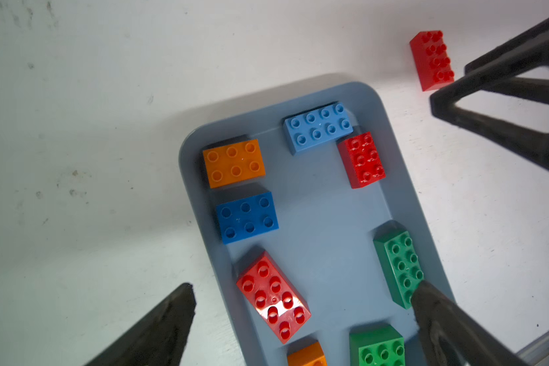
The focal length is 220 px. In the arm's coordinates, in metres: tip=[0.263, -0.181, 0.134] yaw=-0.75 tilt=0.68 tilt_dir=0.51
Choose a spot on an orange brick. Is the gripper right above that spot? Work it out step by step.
Orange brick: at (233, 162)
Spot straight below the gripper: (275, 245)
Error right in the picture ≈ -0.041 m
Error up in the picture ≈ 0.071 m
Picture right, in the arm's axes = (cos(yaw), sin(yaw)) = (cos(-0.75), sin(-0.75)) = (0.732, -0.682)
Picture up, in the arm's axes = (-sin(yaw), cos(yaw)) = (0.682, 0.732)
Move = error right × picture right + error up × picture up = -0.041 × (0.732, -0.682) + 0.071 × (0.682, 0.732) = (0.018, 0.080) m
New position = tip + move = (0.263, -0.181) + (0.018, 0.080) = (0.281, -0.101) m
Length of the move = √(0.018² + 0.080²) = 0.082 m
Lined up (within 0.02 m)? 0.082 ≥ 0.02, so no
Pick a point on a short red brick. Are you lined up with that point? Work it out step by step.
Short red brick: at (362, 159)
Spot straight below the gripper: (275, 245)
Error right in the picture ≈ 0.083 m
Error up in the picture ≈ 0.079 m
Picture right, in the arm's axes = (cos(yaw), sin(yaw)) = (cos(-0.75), sin(-0.75)) = (0.732, -0.682)
Picture up, in the arm's axes = (-sin(yaw), cos(yaw)) = (0.682, 0.732)
Move = error right × picture right + error up × picture up = 0.083 × (0.732, -0.682) + 0.079 × (0.682, 0.732) = (0.115, 0.001) m
New position = tip + move = (0.263, -0.181) + (0.115, 0.001) = (0.378, -0.180) m
Length of the move = √(0.115² + 0.001²) = 0.115 m
Lined up (within 0.02 m)? 0.115 ≥ 0.02, so no
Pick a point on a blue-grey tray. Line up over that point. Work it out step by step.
Blue-grey tray: at (331, 209)
Spot straight below the gripper: (275, 245)
Error right in the picture ≈ 0.058 m
Error up in the picture ≈ 0.033 m
Picture right, in the arm's axes = (cos(yaw), sin(yaw)) = (cos(-0.75), sin(-0.75)) = (0.732, -0.682)
Picture up, in the arm's axes = (-sin(yaw), cos(yaw)) = (0.682, 0.732)
Move = error right × picture right + error up × picture up = 0.058 × (0.732, -0.682) + 0.033 × (0.682, 0.732) = (0.065, -0.015) m
New position = tip + move = (0.263, -0.181) + (0.065, -0.015) = (0.328, -0.196) m
Length of the move = √(0.065² + (-0.015)²) = 0.067 m
Lined up before moving (within 0.02 m)? 0.067 ≥ 0.02, so no
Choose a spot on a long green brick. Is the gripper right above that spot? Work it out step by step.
Long green brick: at (400, 269)
Spot straight below the gripper: (275, 245)
Error right in the picture ≈ 0.122 m
Error up in the picture ≈ -0.022 m
Picture right, in the arm's axes = (cos(yaw), sin(yaw)) = (cos(-0.75), sin(-0.75)) = (0.732, -0.682)
Picture up, in the arm's axes = (-sin(yaw), cos(yaw)) = (0.682, 0.732)
Move = error right × picture right + error up × picture up = 0.122 × (0.732, -0.682) + (-0.022) × (0.682, 0.732) = (0.074, -0.099) m
New position = tip + move = (0.263, -0.181) + (0.074, -0.099) = (0.337, -0.280) m
Length of the move = √(0.074² + (-0.099)²) = 0.124 m
Lined up (within 0.02 m)? 0.124 ≥ 0.02, so no
